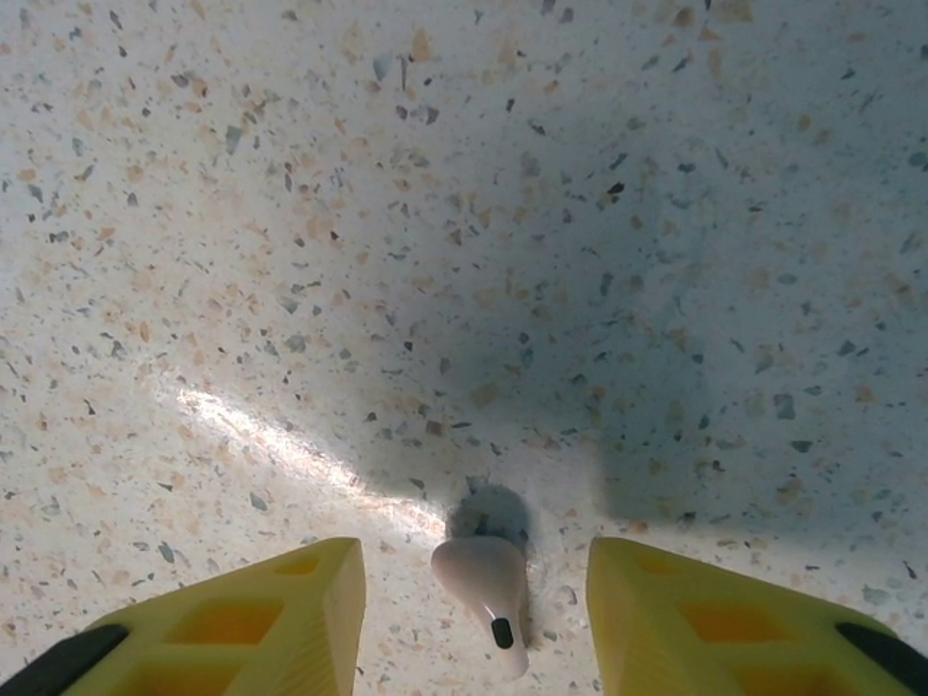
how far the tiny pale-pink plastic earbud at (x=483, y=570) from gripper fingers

Roughly 0.6 cm.

